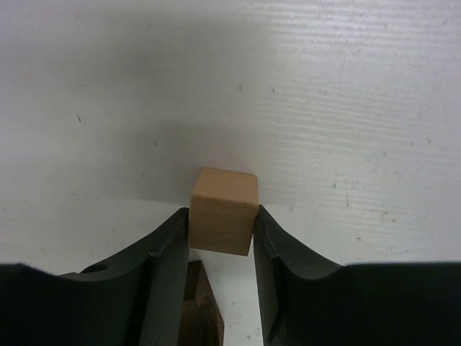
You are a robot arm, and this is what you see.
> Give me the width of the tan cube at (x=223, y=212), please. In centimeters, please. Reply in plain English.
The tan cube at (x=223, y=212) measures 2.9 cm across.
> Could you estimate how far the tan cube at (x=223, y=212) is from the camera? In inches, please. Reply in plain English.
From where the picture was taken, the tan cube at (x=223, y=212) is about 5.1 in away.
